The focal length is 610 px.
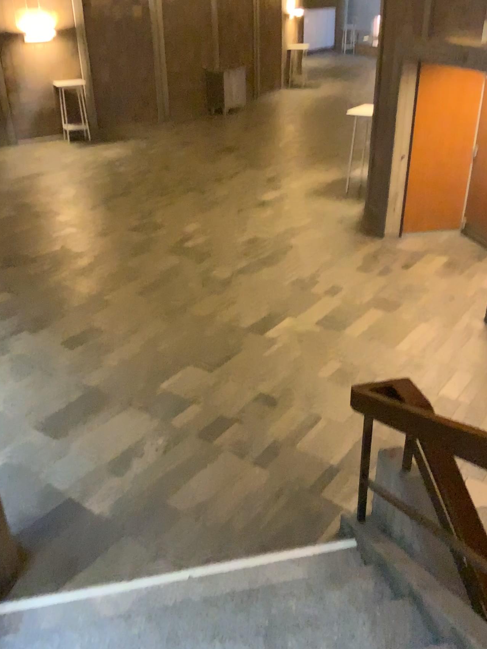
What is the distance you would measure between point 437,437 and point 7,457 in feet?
10.00

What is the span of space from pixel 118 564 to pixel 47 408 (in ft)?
5.63

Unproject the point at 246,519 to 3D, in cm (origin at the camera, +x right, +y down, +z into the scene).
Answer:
(2, 117, 360)

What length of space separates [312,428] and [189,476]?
986 millimetres

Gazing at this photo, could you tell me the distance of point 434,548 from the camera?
2.99m

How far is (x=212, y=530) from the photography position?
3529 millimetres

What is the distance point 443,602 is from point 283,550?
3.60ft

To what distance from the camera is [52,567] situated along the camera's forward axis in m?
3.24

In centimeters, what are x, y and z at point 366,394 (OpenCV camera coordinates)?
(62, 36, 308)

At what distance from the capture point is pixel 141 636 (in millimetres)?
2573

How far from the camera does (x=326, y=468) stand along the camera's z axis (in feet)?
13.1

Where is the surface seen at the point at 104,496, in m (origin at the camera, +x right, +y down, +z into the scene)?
(-0.88, 1.09, 3.79)

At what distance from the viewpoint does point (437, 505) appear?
3.02 metres

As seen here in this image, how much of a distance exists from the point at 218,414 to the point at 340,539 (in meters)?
1.48

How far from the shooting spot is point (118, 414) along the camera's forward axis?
4571mm

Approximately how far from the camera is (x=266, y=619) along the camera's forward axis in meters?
2.62

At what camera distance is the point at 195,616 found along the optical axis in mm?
2703
